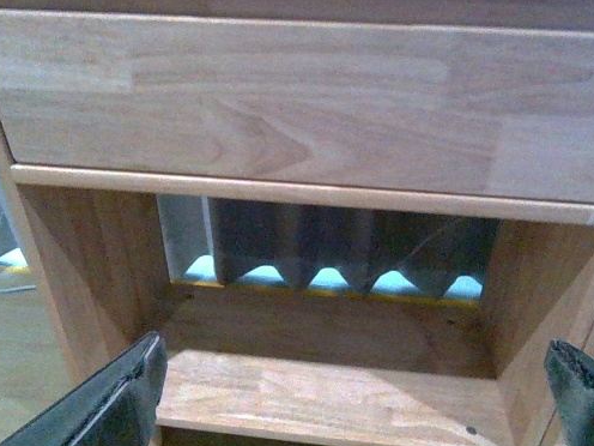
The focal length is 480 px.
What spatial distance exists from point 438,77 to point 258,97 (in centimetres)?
14.1

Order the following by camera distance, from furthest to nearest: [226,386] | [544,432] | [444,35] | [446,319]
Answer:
1. [446,319]
2. [226,386]
3. [544,432]
4. [444,35]

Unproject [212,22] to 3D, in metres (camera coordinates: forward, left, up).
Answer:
(0.370, 0.063, 0.150)

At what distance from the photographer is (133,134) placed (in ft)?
1.396

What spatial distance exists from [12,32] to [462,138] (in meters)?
0.371

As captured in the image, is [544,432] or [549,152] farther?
[544,432]

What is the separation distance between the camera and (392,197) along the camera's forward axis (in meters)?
0.419

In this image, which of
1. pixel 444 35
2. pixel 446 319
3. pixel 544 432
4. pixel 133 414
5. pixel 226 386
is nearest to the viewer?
pixel 133 414

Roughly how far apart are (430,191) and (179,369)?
491 millimetres

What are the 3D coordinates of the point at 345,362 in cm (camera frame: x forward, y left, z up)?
(72.9, -7.5, -21.7)

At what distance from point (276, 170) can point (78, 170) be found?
0.616ft

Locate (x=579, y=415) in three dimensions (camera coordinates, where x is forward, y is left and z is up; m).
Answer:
(0.087, -0.054, -0.037)

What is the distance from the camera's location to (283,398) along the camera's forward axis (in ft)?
2.181

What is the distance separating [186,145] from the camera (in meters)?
0.423

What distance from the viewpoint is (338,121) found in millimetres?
392

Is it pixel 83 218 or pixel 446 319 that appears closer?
pixel 83 218

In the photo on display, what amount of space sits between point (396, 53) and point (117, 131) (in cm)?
24.4

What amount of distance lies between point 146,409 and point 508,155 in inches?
14.41

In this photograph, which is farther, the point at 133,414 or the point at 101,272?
the point at 101,272

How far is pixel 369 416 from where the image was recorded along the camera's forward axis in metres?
0.633

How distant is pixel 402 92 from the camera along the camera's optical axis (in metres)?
0.373

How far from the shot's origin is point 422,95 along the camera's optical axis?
0.372 meters

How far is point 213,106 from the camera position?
402 millimetres
